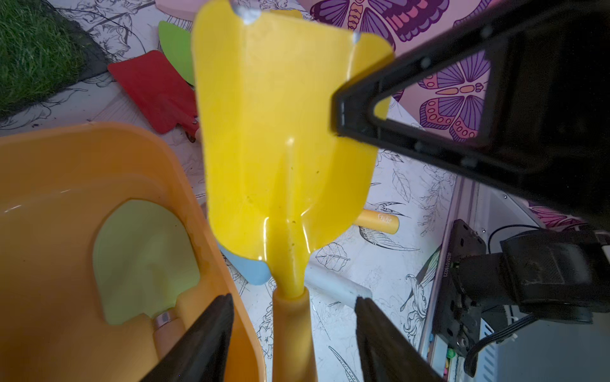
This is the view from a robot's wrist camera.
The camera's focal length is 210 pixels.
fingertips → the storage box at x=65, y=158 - 0.208 metres
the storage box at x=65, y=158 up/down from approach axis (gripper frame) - Up by 0.031 metres
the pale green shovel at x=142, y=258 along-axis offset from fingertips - 0.080 metres
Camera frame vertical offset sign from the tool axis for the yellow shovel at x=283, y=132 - Up
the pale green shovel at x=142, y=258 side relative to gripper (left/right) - Left
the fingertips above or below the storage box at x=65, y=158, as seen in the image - Below
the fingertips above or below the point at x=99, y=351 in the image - Above
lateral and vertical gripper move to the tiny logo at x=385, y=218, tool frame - Right by 0.120 metres, down by 0.076 metres
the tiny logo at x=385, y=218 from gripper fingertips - 0.225 metres
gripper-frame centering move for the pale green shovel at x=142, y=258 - Left by 0.135 metres, down by 0.050 metres
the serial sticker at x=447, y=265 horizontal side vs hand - Right
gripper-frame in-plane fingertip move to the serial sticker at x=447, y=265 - Right by 0.241 metres, down by 0.167 metres
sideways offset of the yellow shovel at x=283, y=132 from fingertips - Left by 0.005 metres
